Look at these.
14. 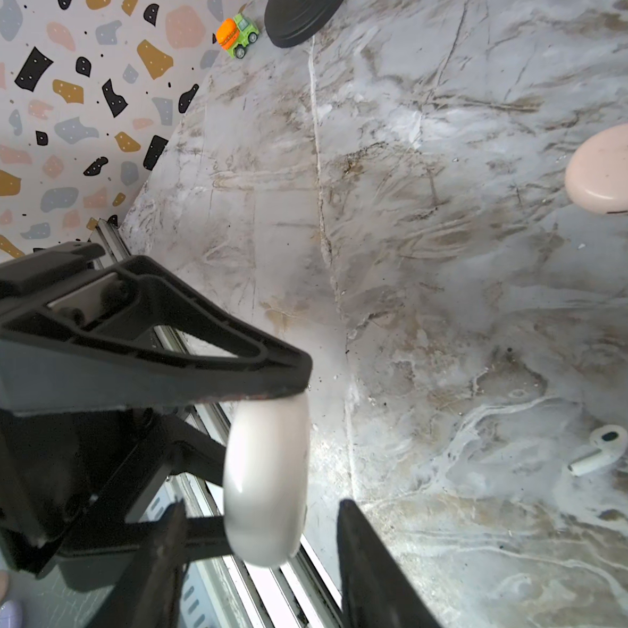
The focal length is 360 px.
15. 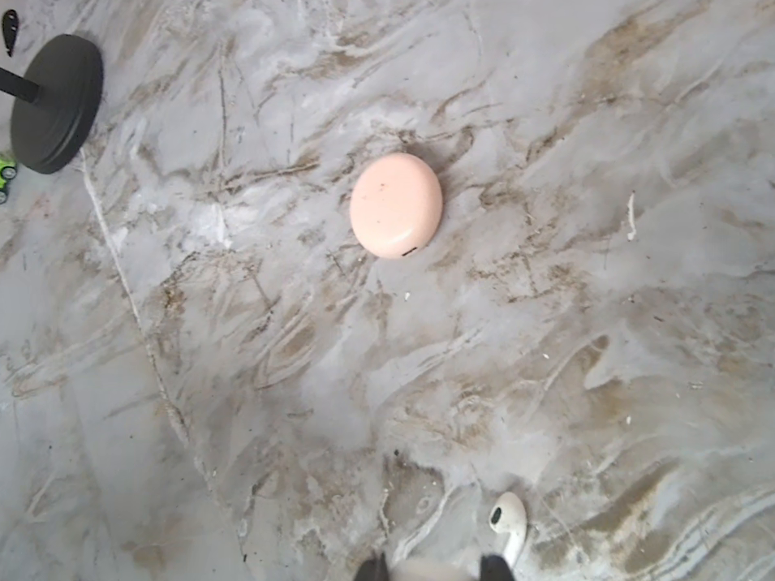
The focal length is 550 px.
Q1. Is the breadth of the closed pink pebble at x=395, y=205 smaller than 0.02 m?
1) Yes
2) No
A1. 2)

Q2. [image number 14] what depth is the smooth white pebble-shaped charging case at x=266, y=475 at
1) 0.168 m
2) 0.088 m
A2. 2)

